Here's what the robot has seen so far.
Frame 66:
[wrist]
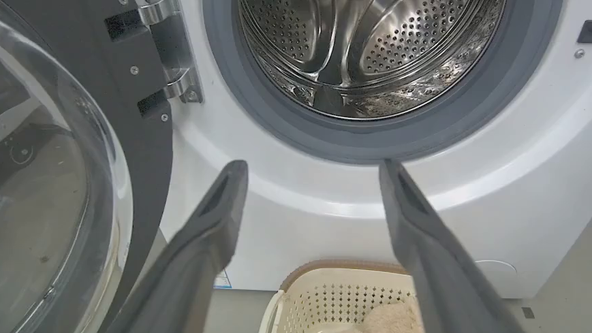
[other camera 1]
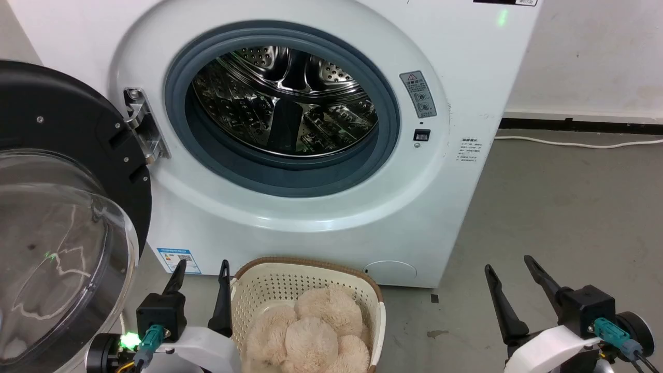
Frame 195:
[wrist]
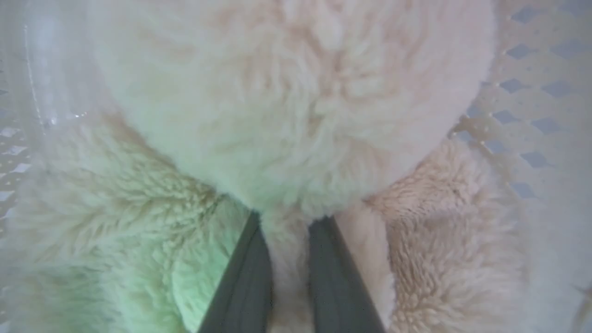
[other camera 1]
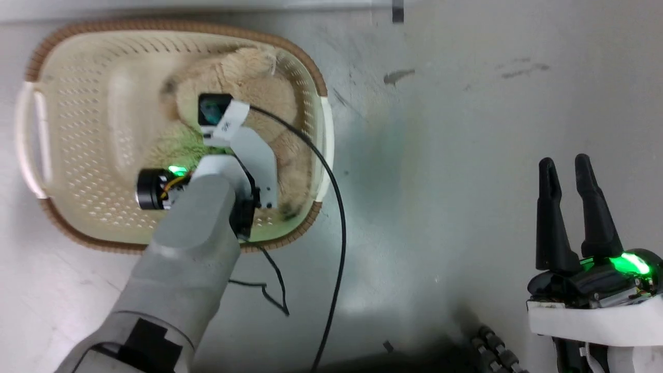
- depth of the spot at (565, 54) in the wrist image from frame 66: 30.1 centimetres.
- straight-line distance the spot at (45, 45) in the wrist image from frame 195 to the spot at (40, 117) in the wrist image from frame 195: 4.8 centimetres.
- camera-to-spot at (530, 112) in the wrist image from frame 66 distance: 34.6 centimetres.
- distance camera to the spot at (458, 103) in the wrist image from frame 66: 38.6 centimetres.
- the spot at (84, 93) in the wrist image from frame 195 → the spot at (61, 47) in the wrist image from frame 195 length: 3.1 centimetres.
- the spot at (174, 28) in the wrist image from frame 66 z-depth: 33.0 centimetres.
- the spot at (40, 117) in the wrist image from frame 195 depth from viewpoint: 14.7 centimetres.
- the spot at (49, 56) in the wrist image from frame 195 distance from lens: 13.8 centimetres.
